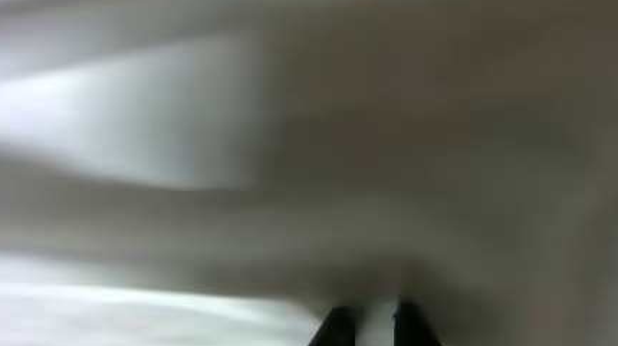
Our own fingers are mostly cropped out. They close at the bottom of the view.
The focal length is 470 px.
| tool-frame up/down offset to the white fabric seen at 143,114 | up by 5 cm |
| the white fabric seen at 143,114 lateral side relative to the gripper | left |
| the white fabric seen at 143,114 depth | 8 cm |
